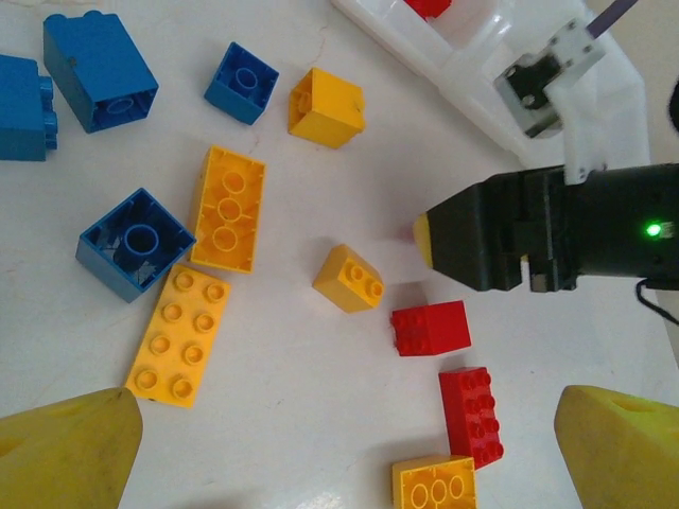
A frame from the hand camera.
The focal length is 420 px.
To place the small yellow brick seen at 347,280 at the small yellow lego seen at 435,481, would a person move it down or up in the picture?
Down
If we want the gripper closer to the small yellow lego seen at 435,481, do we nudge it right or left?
Right
